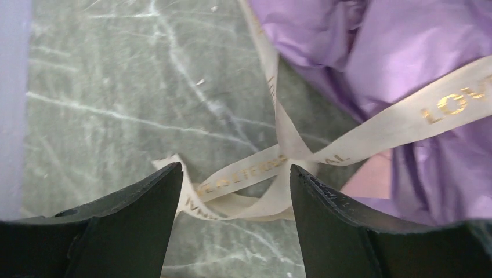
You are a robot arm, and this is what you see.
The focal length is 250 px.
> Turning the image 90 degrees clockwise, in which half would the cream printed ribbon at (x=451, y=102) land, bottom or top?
bottom
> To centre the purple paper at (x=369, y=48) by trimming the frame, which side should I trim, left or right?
left
